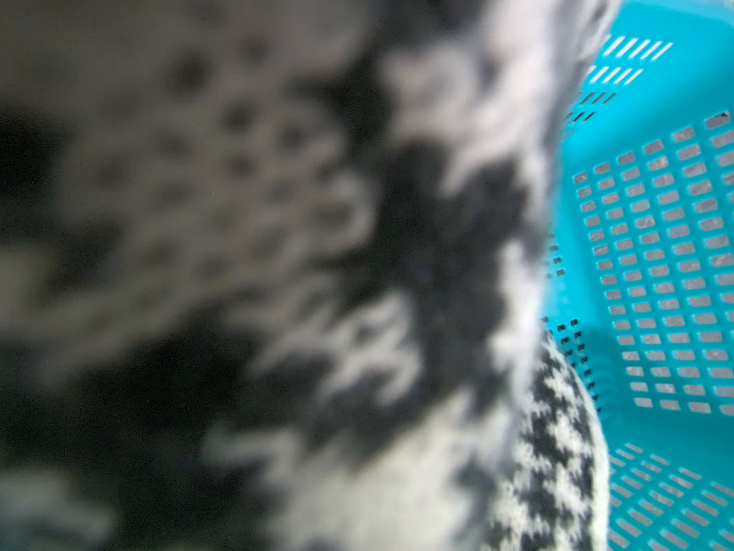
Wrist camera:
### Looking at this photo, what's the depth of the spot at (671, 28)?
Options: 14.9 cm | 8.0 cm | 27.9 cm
14.9 cm

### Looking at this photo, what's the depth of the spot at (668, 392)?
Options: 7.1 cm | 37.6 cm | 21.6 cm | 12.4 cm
21.6 cm

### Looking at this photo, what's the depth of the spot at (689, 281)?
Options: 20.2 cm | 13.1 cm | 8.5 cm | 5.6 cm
20.2 cm

